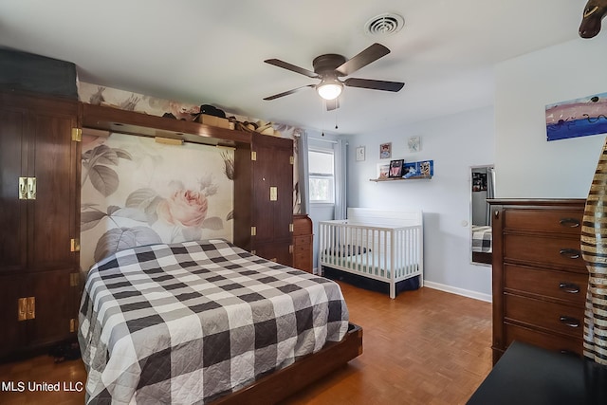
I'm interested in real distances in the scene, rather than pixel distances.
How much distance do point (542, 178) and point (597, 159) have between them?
307mm

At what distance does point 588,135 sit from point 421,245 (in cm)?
232

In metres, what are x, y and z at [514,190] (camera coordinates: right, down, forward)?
(1.73, -0.10, 2.23)

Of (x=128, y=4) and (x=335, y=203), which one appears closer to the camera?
(x=128, y=4)

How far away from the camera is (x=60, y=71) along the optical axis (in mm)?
2268

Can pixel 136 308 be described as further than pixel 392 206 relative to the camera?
No

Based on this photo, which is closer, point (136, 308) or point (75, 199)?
point (136, 308)

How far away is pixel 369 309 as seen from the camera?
317 centimetres

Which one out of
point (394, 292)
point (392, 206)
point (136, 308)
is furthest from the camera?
point (392, 206)

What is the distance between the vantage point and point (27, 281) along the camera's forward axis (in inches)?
83.5

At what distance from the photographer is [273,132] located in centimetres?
359

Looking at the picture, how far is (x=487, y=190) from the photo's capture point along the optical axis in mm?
3389

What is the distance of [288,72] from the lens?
8.02ft

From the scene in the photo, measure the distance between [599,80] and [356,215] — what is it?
335 cm

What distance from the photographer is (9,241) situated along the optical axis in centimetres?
206

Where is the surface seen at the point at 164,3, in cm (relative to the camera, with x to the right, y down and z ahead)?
(-81, -116, 159)

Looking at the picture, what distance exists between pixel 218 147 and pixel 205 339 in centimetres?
248

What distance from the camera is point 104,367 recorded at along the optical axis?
131cm

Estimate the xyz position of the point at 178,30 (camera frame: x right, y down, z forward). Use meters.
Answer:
(-0.85, -1.17, 1.86)

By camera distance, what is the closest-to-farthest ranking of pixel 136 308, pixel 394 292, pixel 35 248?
pixel 136 308 < pixel 35 248 < pixel 394 292

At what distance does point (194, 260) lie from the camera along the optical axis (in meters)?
2.67

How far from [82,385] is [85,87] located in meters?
2.59

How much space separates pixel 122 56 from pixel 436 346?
3.56m
